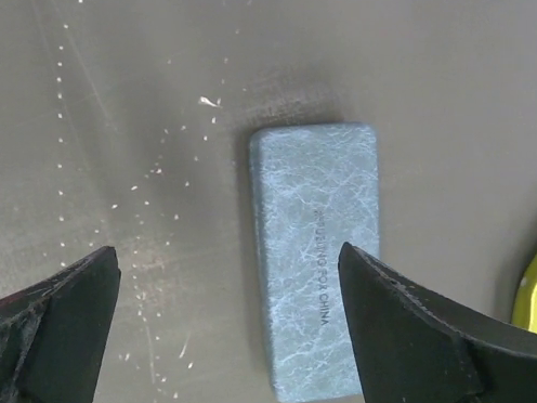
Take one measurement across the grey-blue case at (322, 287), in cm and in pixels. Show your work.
Actual span: about 15.8 cm
Endpoints: (311, 126), (330, 397)
Span in the image = sqrt((330 - 311)^2 + (397 - 126)^2) = 272 px
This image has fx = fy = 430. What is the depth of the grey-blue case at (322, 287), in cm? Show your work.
Distance from the camera = focal length * actual span / span in the image = 430 * 15.8 / 272 = 25.0 cm
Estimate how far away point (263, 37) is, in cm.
24.7
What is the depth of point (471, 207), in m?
0.28
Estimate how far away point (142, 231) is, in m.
0.25
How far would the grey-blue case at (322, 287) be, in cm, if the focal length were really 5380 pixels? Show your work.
Distance from the camera = focal length * actual span / span in the image = 5380 * 15.8 / 272 = 312.5 cm
